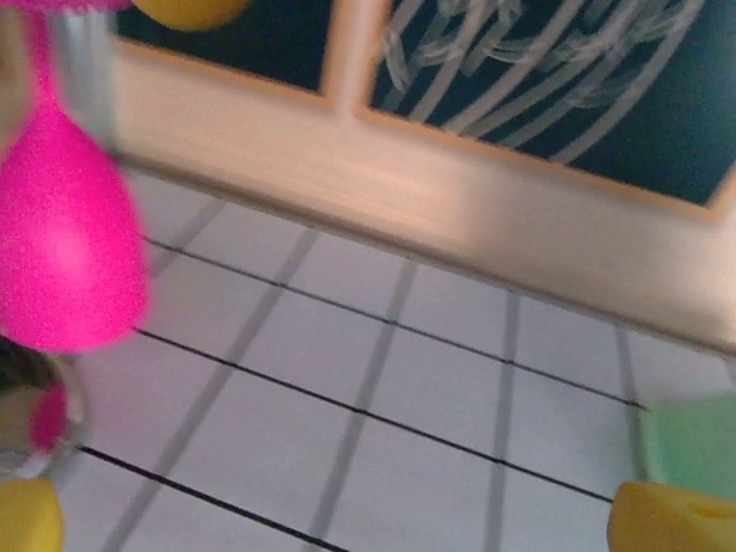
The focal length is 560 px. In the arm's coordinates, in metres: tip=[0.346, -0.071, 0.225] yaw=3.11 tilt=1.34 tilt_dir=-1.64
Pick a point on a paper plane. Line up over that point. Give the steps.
Paper plane: pixel (708, 447)
Spot straight below the gripper: below the picture
Offset right in the picture: about 0.307 m
Offset up in the picture: about 0.186 m
Picture right, in the arm's axes = (cos(yaw), sin(yaw)) = (cos(3.11), sin(3.11)) = (-1.000, 0.032)
Picture up, in the arm's axes = (-sin(yaw), cos(yaw)) = (-0.032, -1.000)
Move = offset right * picture right + offset up * picture up = 0.307 * (-1.000, 0.032) + 0.186 * (-0.032, -1.000) = (-0.313, -0.176) m
Target = tip + move = (0.346, -0.071) + (-0.313, -0.176) = (0.033, -0.247) m
Distance to move = sqrt((-0.313)^2 + (-0.176)^2) = 0.359 m
Already lined up (within 0.02 m)? 0.359 >= 0.02, so no
